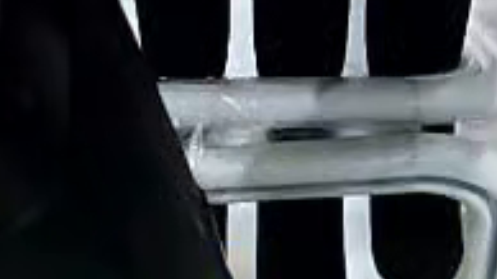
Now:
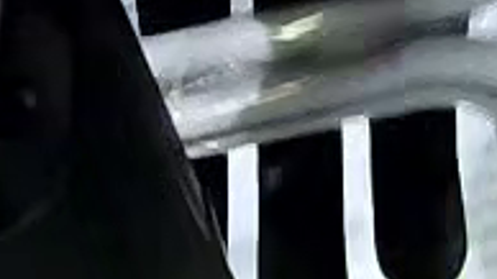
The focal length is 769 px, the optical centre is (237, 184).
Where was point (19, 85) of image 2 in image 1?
on the gripper
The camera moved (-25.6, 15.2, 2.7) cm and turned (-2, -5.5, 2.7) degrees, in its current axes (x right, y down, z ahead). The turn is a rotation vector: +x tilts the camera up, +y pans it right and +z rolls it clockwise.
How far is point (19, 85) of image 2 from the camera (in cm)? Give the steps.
In image 1: it moves with the camera, so can't triangulate
Estimated depth ≈ 5.2 cm
